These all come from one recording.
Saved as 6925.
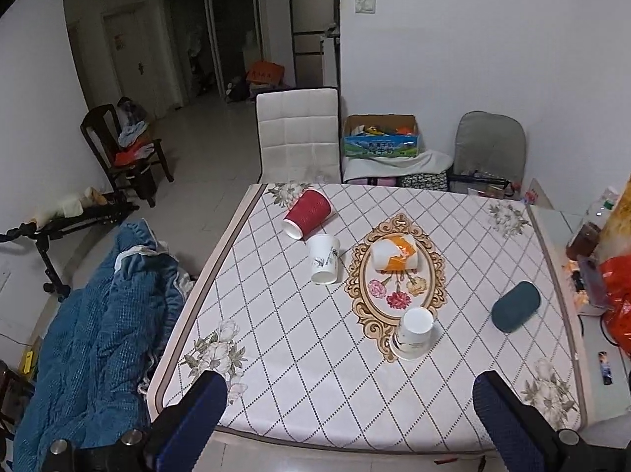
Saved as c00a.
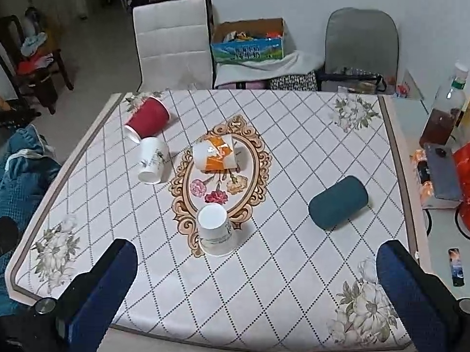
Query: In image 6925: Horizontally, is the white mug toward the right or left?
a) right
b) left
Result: a
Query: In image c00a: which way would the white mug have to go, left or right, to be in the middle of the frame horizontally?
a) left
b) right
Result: b
